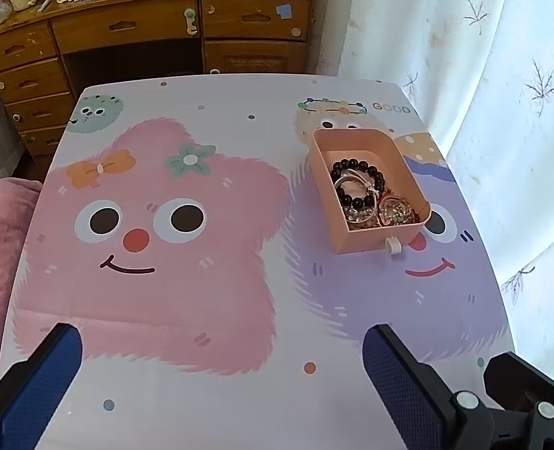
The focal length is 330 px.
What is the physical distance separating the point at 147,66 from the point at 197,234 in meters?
0.895

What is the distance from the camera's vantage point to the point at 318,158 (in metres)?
0.448

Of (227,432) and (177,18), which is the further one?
(177,18)

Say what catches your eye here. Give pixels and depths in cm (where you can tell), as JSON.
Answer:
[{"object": "cartoon-printed table", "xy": [221, 299], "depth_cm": 36.2}, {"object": "black bead bracelet", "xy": [356, 185]}, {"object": "pink open box", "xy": [383, 240], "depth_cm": 40.1}, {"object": "wooden desk", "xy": [155, 23], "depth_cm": 84.7}]

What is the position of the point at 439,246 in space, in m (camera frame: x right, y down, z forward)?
(0.233, 0.028, 0.436)

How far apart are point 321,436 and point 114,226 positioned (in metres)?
0.354

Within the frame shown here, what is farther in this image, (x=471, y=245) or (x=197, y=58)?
(x=197, y=58)

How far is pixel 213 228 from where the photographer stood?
41.1cm

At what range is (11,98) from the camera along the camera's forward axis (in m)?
0.923

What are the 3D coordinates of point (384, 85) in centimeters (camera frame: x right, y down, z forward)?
(24.5, -29.9, 65.9)

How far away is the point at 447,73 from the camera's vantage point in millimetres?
492

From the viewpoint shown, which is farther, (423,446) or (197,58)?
(197,58)

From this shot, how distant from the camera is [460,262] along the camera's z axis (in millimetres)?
426

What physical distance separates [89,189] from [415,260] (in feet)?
1.531

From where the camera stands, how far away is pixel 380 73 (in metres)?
0.709

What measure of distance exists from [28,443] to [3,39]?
128.7cm

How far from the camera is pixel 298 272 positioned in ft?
1.284

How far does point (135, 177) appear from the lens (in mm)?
445
